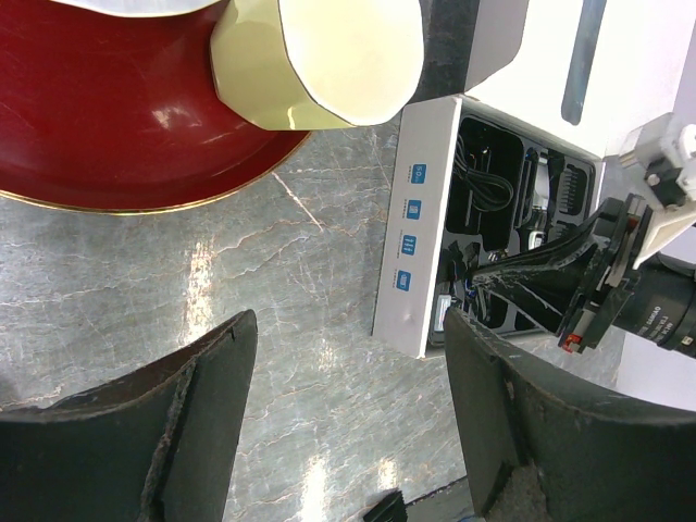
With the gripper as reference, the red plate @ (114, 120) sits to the left.
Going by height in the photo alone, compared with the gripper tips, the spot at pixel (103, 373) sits lower.
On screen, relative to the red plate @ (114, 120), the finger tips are lower.
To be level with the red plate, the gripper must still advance 12.9 cm.
